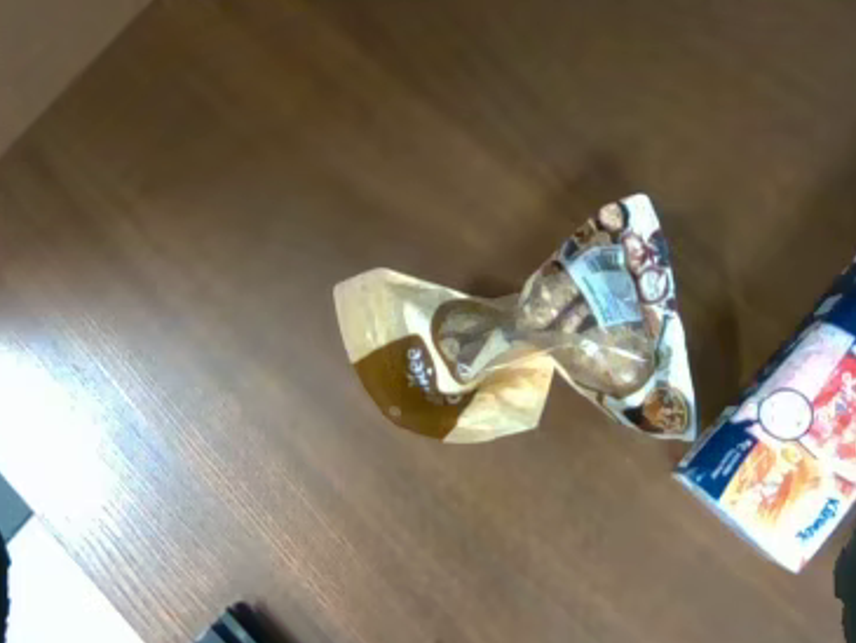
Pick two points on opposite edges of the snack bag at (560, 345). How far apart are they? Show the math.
Real size ~ 18.1 cm
Opposite edges: (374, 399), (676, 313)
Size in pixels = sqrt((676 - 374)**2 + (399 - 313)**2) = 314 px
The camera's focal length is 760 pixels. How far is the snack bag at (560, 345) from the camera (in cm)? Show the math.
Depth = focal length * real size / size in pixels = 760 * 18.1 / 314 = 43.8 cm
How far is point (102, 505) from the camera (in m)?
0.499
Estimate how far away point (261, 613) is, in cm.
47.2
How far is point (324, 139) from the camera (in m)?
0.535
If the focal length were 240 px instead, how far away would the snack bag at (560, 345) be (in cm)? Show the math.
Depth = focal length * real size / size in pixels = 240 * 18.1 / 314 = 13.8 cm
